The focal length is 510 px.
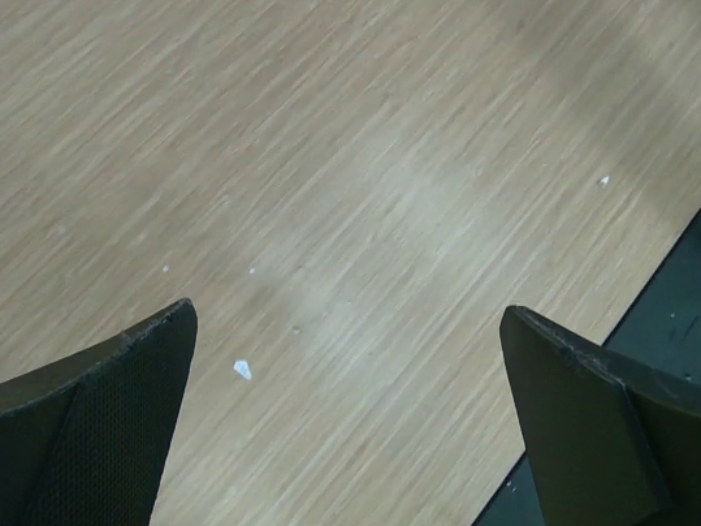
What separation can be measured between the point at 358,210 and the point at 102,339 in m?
0.202

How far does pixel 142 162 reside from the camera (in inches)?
14.11

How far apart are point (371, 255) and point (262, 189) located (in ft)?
0.316

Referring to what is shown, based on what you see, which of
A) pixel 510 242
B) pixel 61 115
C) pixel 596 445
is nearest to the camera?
pixel 596 445

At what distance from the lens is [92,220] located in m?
0.350

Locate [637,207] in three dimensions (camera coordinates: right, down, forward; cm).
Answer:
(26.4, -5.1, 45.7)

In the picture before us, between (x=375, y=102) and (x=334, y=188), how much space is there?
7.7cm

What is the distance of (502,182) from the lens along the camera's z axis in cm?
42.5

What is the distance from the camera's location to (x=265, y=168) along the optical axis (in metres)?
0.378

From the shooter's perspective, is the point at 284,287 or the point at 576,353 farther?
the point at 284,287

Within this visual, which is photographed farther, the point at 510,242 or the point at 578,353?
the point at 510,242

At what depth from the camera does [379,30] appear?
1.320 ft

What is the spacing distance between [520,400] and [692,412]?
0.219ft

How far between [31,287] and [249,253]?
5.62 inches

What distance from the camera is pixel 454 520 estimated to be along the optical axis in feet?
1.333

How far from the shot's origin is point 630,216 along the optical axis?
455 mm

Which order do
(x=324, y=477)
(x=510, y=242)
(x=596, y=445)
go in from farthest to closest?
(x=510, y=242)
(x=324, y=477)
(x=596, y=445)

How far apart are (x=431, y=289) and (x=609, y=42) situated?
28.8 centimetres

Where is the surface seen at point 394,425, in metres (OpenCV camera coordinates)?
(0.034, 0.125, 0.397)

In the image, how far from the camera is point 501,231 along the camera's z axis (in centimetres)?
42.3

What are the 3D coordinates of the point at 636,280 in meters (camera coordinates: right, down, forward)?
(0.260, 0.016, 0.455)

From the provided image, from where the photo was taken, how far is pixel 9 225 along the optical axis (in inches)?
13.31

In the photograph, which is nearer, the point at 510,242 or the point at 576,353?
the point at 576,353
